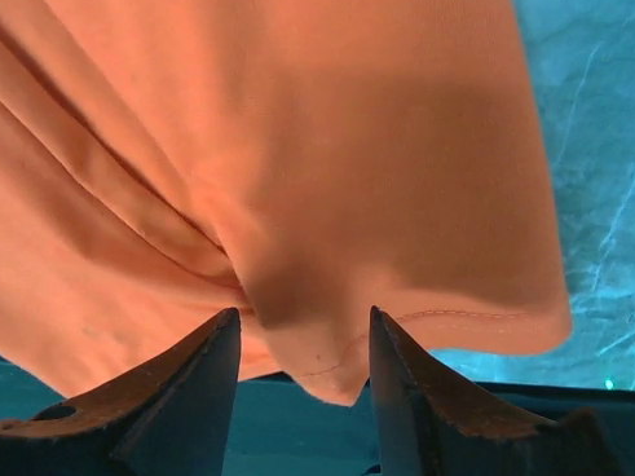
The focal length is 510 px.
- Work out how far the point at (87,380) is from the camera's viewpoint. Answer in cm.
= 21.2
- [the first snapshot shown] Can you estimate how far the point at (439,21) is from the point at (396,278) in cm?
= 7.7
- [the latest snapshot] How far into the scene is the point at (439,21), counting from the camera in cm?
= 11.2
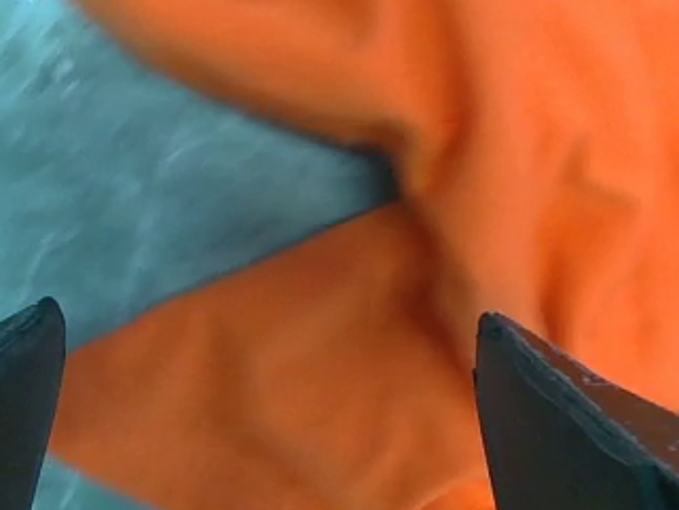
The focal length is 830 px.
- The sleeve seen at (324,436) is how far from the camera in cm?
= 21.0
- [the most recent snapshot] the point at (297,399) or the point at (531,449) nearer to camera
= point at (531,449)
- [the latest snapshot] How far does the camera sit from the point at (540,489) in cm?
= 11.2
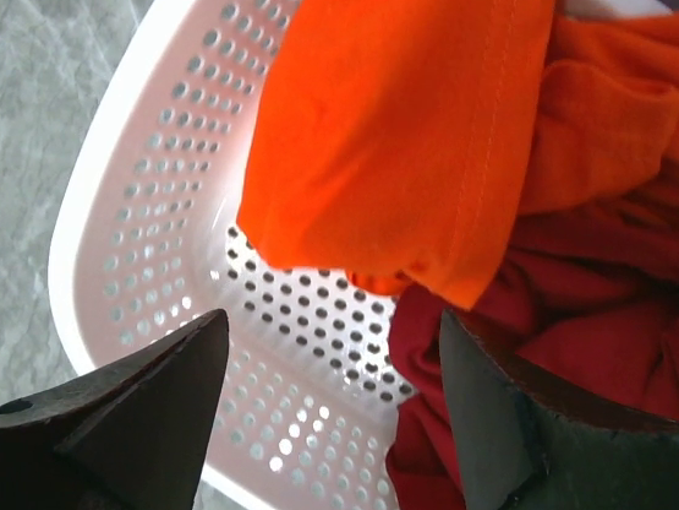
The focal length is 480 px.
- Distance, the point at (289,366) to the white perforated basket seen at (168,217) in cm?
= 10.7
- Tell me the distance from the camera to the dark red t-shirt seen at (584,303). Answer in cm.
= 16.9
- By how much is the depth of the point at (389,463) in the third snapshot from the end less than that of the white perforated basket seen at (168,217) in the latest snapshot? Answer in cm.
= 12.9
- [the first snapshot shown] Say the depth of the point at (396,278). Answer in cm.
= 16.0
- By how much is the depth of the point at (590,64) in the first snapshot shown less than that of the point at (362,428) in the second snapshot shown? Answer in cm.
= 9.5
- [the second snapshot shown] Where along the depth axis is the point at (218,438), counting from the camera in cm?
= 20.9
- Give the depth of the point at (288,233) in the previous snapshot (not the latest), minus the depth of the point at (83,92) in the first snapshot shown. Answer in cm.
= 8.1
